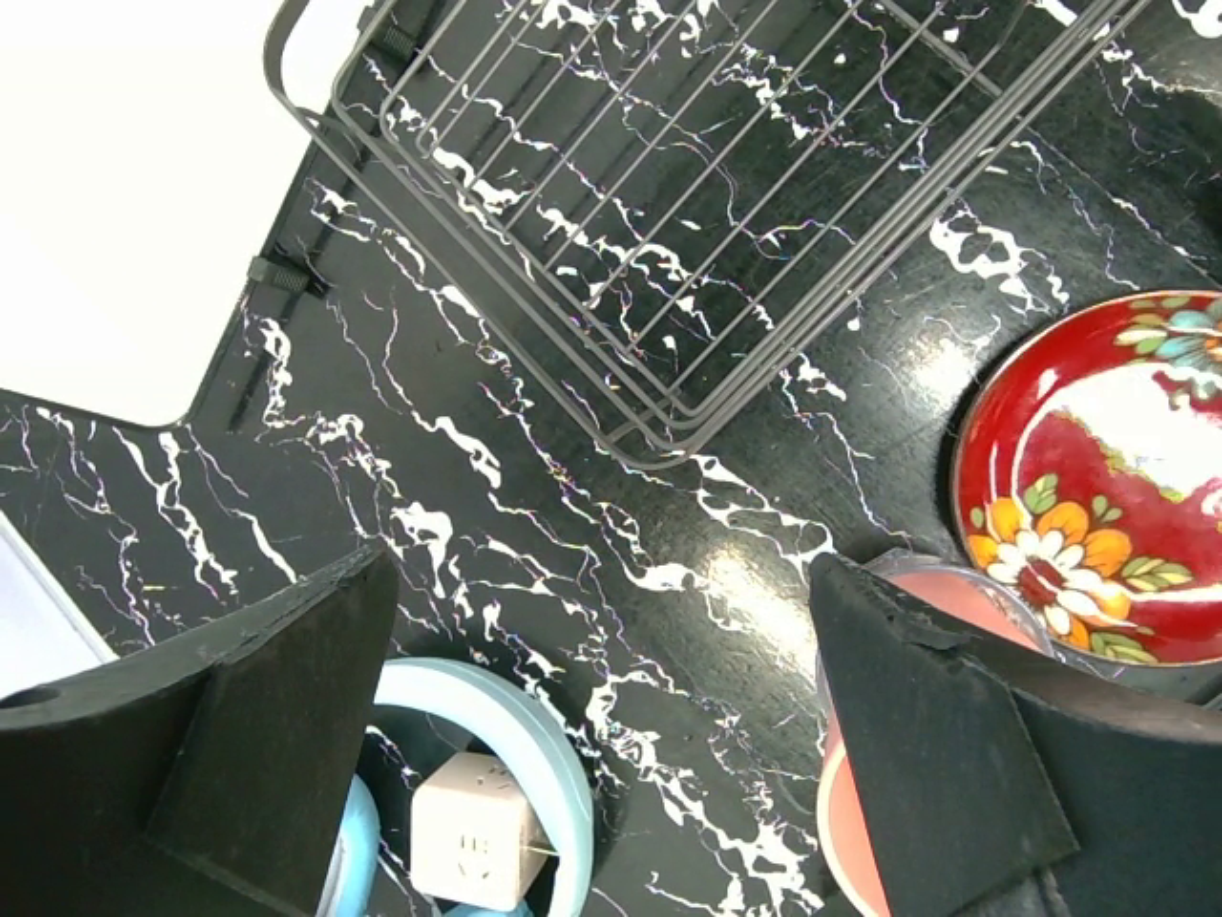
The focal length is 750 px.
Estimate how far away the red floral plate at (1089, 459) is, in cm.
32.9
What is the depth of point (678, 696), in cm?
39.2
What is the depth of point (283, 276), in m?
0.421
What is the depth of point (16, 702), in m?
0.069
